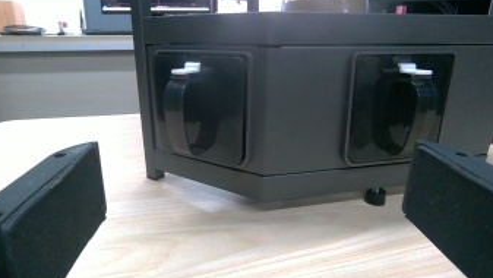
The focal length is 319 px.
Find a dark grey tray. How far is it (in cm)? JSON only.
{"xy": [307, 103], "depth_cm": 24.7}
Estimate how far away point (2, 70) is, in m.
1.38
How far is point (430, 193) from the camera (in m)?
0.09
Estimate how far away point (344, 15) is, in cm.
23.5
